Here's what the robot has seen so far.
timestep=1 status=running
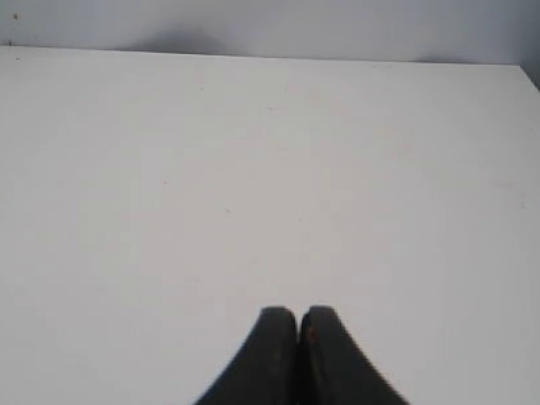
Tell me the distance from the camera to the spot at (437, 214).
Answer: Roughly 48 centimetres.
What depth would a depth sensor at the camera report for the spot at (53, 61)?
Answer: Roughly 69 centimetres.
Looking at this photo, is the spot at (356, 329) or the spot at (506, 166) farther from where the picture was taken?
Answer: The spot at (506, 166).
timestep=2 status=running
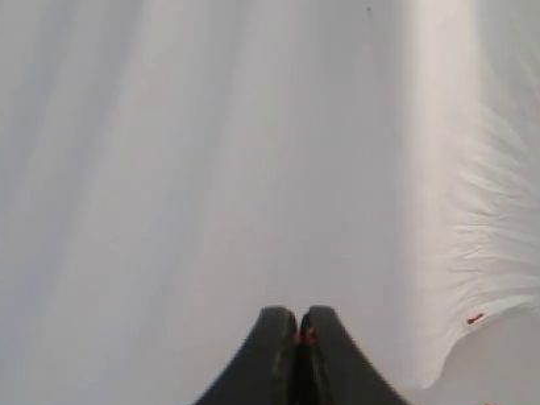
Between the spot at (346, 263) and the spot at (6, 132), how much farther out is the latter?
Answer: Roughly 17 centimetres.
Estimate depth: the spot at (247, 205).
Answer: Roughly 62 centimetres.
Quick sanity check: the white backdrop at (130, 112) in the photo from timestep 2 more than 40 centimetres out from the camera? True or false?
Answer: True.
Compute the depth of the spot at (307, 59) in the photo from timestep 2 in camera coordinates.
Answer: Roughly 55 centimetres.
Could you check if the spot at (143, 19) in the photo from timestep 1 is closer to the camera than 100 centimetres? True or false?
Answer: True.
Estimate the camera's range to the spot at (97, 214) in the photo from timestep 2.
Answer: Roughly 71 centimetres.
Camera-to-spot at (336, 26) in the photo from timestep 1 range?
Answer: Roughly 71 centimetres.
